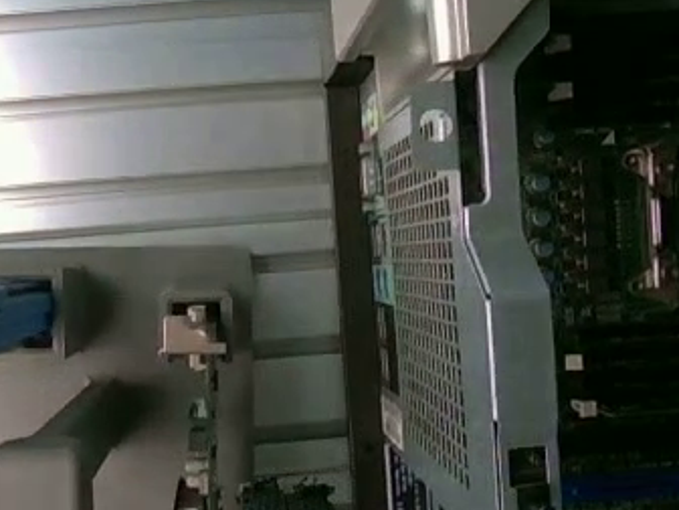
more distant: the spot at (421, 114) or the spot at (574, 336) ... The spot at (574, 336).
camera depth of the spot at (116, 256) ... 35.5 cm.
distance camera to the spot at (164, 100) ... 36.3 cm.
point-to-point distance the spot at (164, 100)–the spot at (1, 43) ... 8.0 cm.
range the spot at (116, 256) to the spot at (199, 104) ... 8.0 cm.
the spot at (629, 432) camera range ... 37.1 cm.
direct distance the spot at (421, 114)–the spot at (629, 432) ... 21.7 cm.
